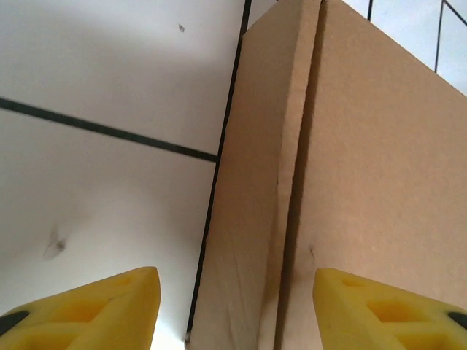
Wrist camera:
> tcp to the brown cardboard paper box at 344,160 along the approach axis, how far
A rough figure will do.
0.04 metres ahead.
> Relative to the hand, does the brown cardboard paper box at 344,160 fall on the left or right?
Right!
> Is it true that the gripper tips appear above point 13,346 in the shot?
Yes.
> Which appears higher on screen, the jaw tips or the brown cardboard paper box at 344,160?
The brown cardboard paper box at 344,160 is higher in the 2D image.
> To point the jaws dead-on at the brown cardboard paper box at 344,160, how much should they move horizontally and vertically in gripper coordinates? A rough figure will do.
Shift 0.04 metres to the right and 0.03 metres up.
